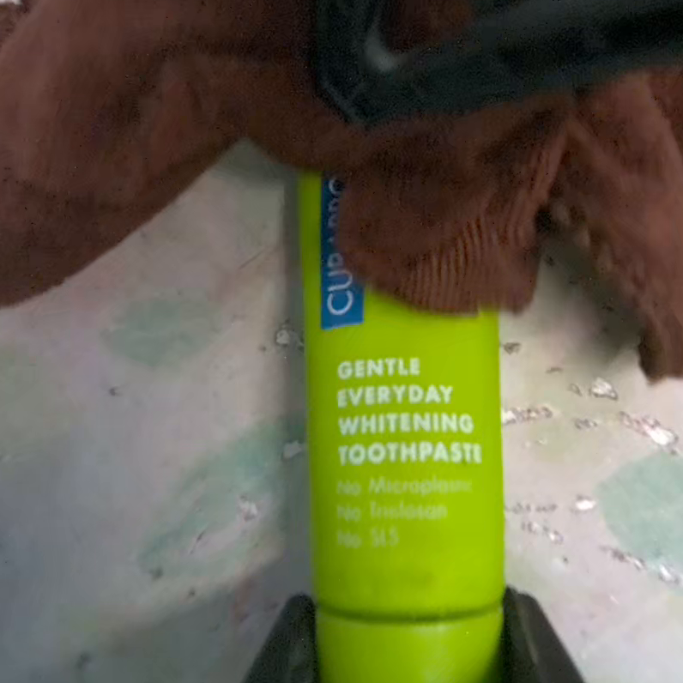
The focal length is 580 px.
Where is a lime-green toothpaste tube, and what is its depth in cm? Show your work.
Location: (401, 365)
Opposite edges: (309, 466), (500, 460)
Span in pixels = √((500 - 309)² + (466 - 460)²) = 191 px
Actual span ≈ 3.0 cm
Distance from the camera = focal length · actual span / span in pixels = 580 · 3.0 / 191 = 9.1 cm
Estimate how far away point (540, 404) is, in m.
0.108
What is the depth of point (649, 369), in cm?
10.1
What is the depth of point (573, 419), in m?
0.108
